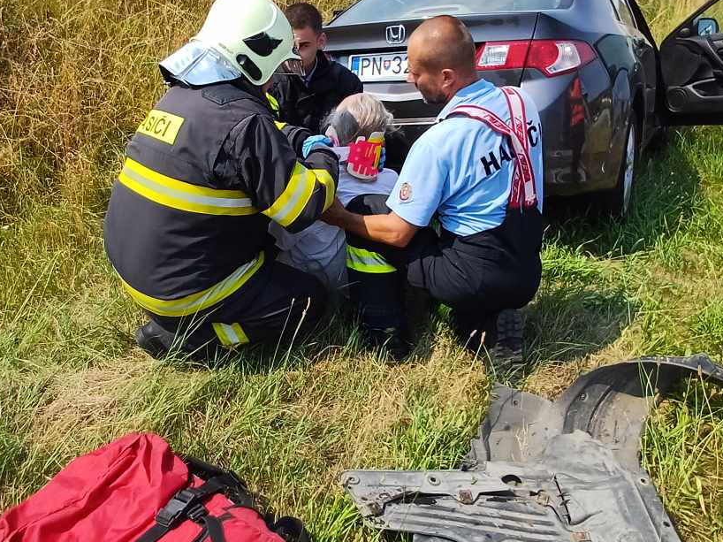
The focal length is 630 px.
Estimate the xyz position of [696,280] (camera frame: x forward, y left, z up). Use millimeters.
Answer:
(3378, -1751, -40)

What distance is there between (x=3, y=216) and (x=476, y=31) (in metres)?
2.64

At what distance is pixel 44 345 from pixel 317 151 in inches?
55.2

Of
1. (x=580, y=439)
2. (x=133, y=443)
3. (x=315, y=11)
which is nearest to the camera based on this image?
(x=133, y=443)

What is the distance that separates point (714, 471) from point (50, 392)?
241cm

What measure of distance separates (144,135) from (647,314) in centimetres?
239

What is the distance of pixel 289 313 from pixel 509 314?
95 centimetres

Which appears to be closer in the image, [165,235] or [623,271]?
[165,235]

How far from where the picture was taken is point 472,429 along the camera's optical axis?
2.40 m

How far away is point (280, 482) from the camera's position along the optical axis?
84.4 inches

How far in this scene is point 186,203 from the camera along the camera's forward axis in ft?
7.24

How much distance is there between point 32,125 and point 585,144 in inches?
121

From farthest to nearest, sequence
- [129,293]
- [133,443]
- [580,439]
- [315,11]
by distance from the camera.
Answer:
[315,11]
[129,293]
[580,439]
[133,443]

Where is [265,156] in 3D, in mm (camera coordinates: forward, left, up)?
(2146, 333, 401)

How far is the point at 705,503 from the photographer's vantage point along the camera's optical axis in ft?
7.06

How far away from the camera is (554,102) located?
9.64ft

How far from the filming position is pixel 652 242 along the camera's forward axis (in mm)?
3709

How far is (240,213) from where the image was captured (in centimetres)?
231

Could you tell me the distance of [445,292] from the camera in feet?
8.43

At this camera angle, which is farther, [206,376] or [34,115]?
[34,115]

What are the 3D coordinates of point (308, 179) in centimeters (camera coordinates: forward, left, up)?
(220, 19, 33)

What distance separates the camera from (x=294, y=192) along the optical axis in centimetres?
219

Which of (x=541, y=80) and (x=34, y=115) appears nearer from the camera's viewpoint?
(x=541, y=80)
